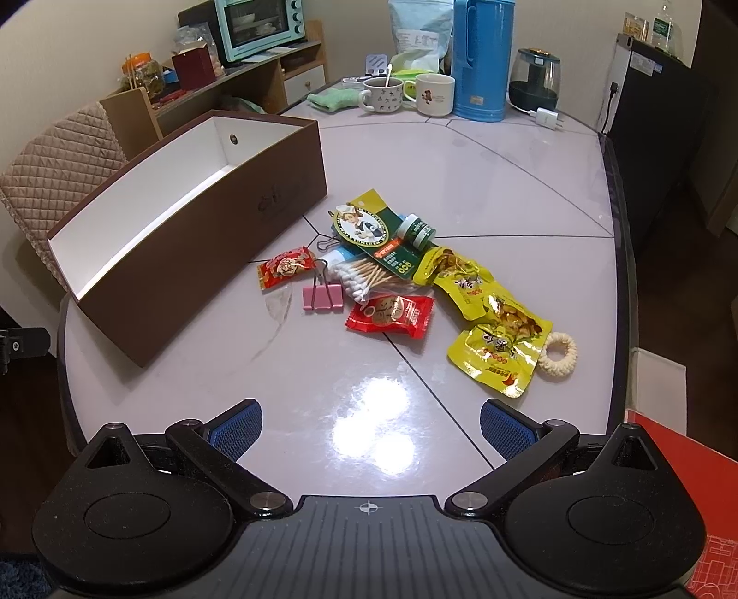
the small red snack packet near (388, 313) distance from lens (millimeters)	330
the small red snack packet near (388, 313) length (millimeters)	79
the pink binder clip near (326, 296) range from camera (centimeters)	35.1
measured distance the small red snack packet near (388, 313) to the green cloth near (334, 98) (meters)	0.596
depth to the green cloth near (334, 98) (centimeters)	65.7
